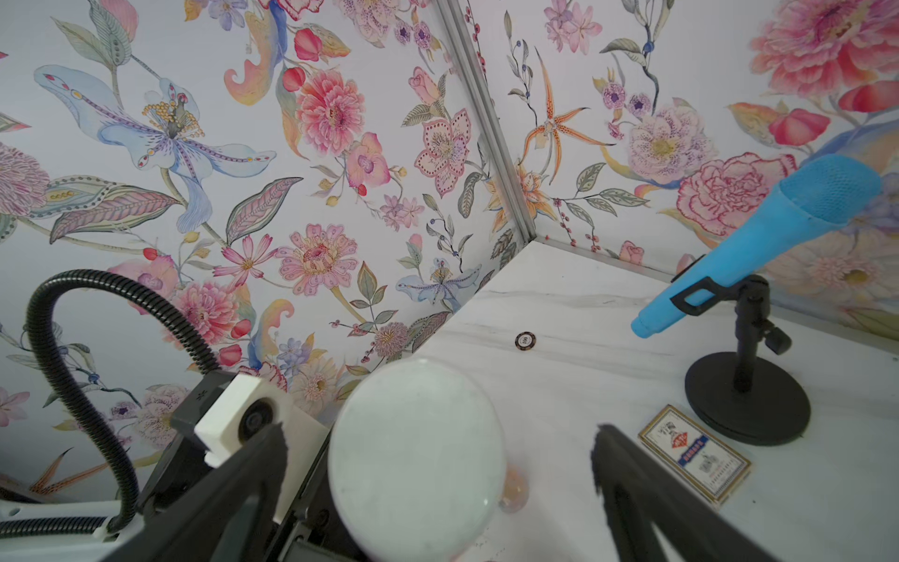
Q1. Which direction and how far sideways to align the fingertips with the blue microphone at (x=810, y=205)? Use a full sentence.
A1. Relative to the jaws, the side-to-side position of the blue microphone at (x=810, y=205) is 27.2 centimeters right.

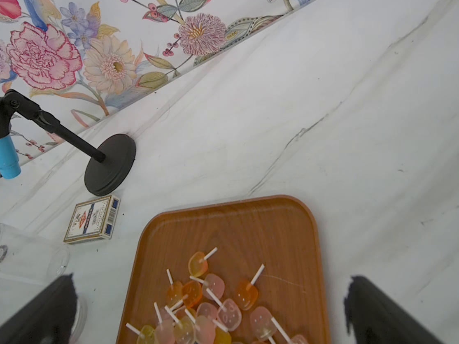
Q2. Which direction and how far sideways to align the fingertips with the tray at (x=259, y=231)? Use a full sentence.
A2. Relative to the jaws, the side-to-side position of the tray at (x=259, y=231) is 4.9 centimeters right.

